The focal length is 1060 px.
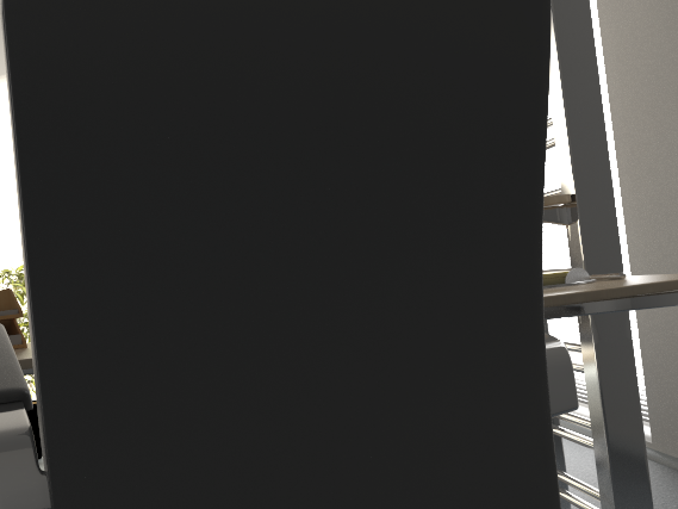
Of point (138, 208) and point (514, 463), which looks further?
point (514, 463)

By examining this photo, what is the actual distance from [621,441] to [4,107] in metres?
5.24

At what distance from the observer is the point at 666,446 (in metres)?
3.70

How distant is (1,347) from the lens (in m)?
1.10

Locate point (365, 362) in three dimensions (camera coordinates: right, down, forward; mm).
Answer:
(24, 100, 976)

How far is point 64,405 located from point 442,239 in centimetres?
37

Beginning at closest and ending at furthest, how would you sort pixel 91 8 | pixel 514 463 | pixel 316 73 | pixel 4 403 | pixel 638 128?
pixel 91 8
pixel 316 73
pixel 4 403
pixel 514 463
pixel 638 128

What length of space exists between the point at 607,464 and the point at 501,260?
100 cm

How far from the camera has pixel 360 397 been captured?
97 cm

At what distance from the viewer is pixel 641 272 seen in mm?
3743

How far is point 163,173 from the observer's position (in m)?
0.87

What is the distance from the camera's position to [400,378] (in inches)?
39.0

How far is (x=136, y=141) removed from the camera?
0.86 metres

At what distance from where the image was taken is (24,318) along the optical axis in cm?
592

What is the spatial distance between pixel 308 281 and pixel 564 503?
159 cm

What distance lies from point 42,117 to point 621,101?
3196mm

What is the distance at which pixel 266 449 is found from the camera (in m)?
0.94

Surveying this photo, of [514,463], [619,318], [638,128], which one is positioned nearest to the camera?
[514,463]

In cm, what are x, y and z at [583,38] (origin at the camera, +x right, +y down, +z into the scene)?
(44, -39, 189)

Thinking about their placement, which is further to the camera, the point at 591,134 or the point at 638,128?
the point at 638,128

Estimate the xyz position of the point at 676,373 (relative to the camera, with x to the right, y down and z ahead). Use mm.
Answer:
(1139, 403, 3558)

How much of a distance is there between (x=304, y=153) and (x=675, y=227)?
2760 mm

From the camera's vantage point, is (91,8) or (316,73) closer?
(91,8)
